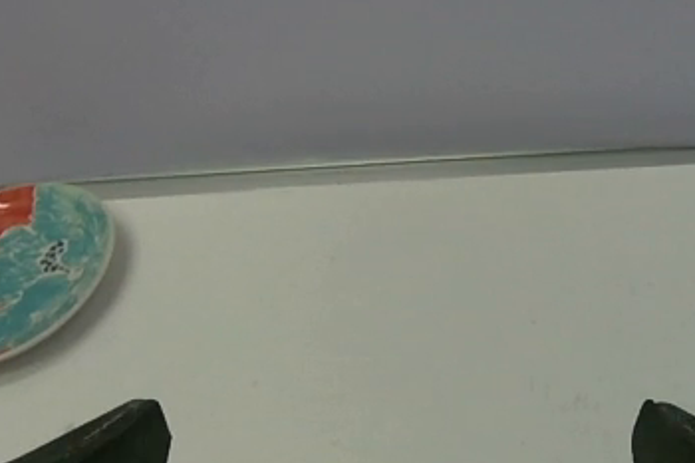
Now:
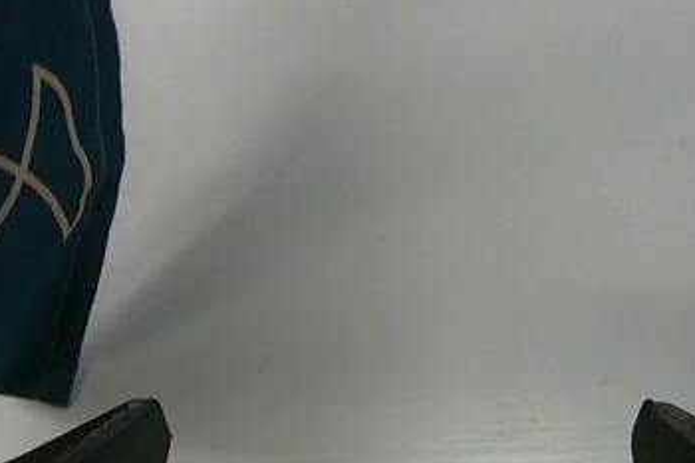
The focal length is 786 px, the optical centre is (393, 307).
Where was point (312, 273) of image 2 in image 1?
out of view
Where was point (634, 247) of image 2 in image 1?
out of view
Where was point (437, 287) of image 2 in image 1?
out of view
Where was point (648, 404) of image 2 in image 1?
on the gripper
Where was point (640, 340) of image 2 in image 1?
out of view
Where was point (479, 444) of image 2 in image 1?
out of view
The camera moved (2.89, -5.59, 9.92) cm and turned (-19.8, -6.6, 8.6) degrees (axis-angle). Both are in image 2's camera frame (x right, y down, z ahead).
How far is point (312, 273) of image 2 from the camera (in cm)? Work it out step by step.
Same point in image 1: out of view, so can't triangulate
Estimated depth: about 44.4 cm
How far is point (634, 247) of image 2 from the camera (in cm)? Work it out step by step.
Same point in image 1: out of view, so can't triangulate
Estimated depth: about 38.9 cm
